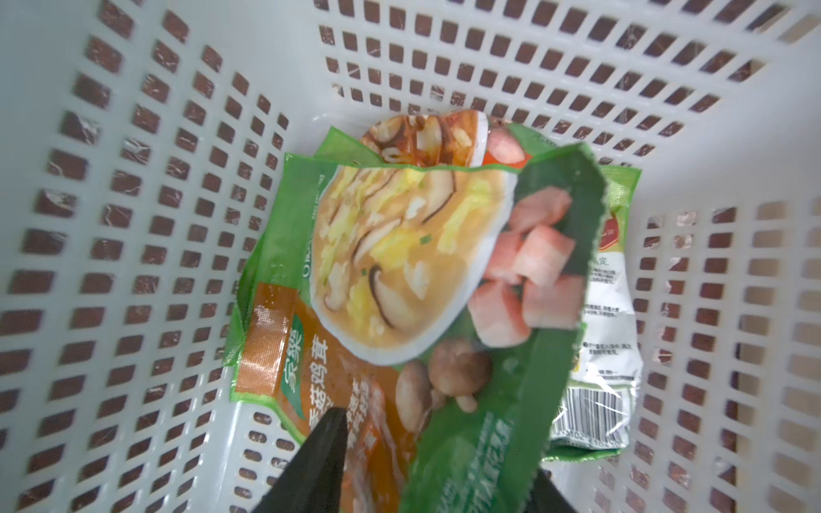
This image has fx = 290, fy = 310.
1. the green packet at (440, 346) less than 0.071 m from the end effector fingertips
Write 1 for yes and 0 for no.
1
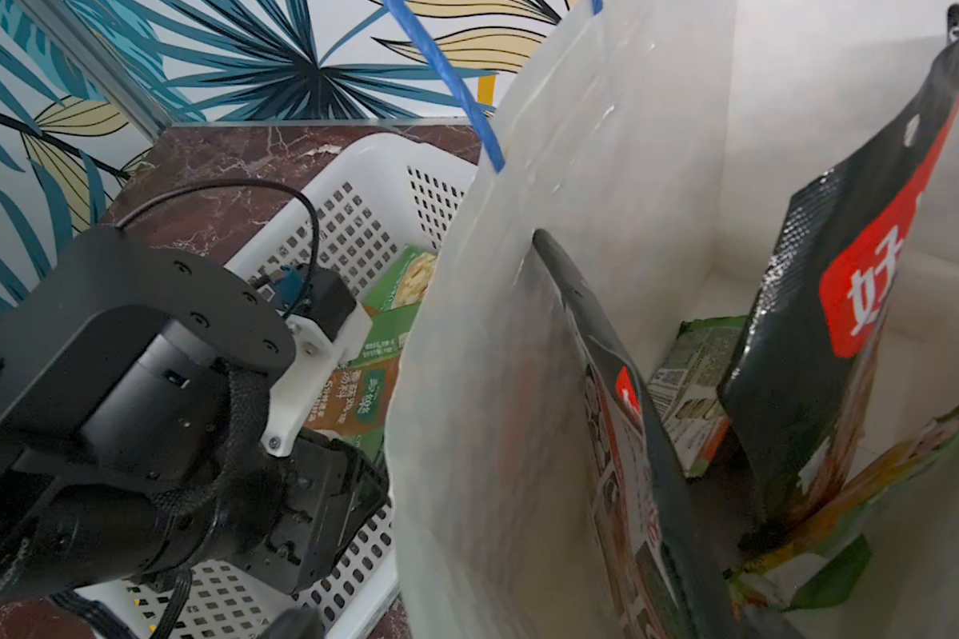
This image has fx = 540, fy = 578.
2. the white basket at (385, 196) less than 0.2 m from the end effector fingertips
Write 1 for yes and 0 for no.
0
